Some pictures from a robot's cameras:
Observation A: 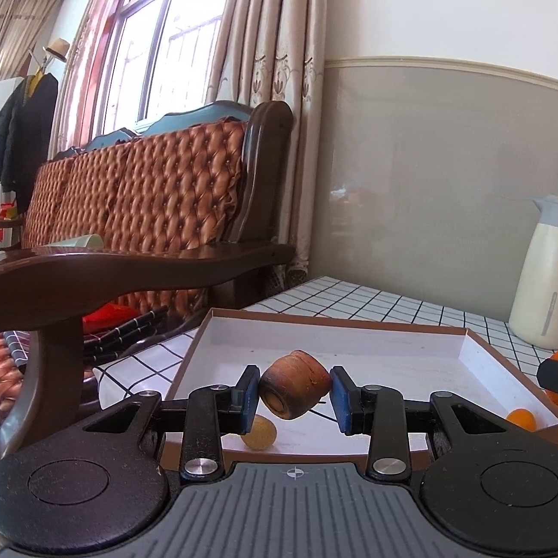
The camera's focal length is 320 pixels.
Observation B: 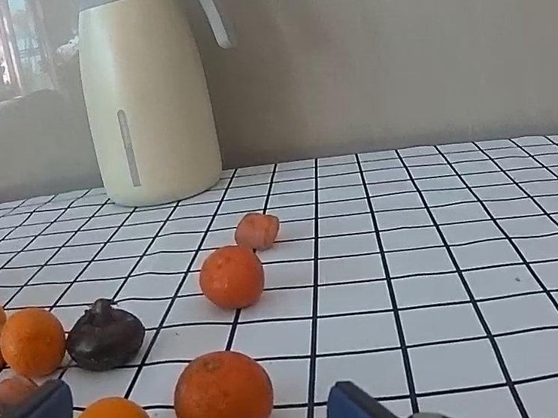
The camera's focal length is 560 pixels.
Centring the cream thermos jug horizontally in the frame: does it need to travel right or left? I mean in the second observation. right
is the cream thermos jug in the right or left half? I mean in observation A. right
